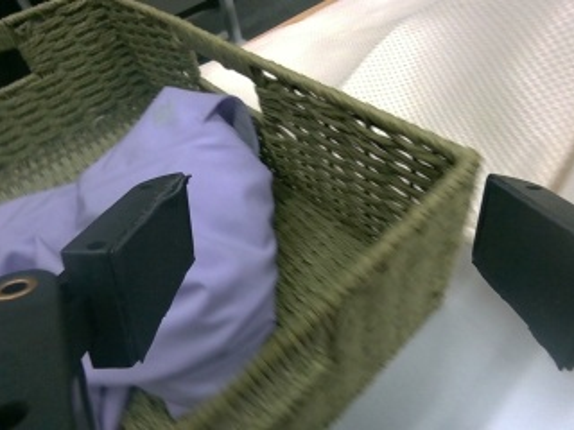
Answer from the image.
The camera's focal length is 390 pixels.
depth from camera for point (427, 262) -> Roughly 17.1 cm.
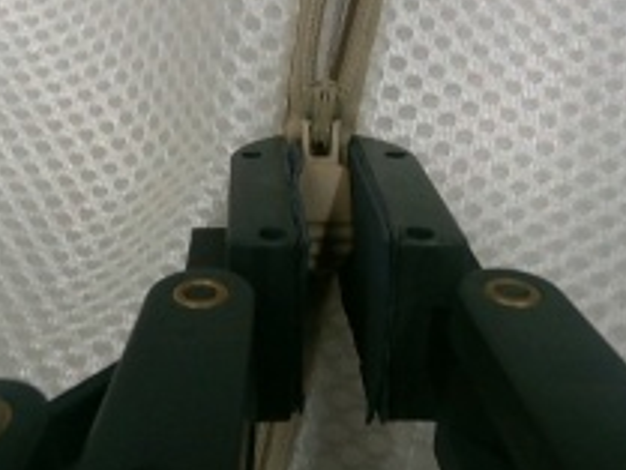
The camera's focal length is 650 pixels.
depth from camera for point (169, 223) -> Roughly 10.9 cm.
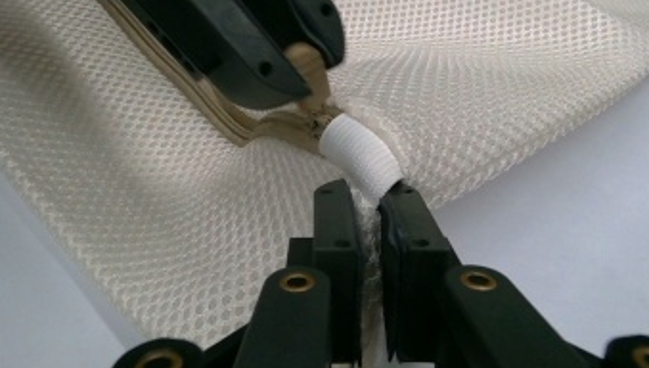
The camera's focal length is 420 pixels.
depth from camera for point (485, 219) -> Roughly 16.4 cm.
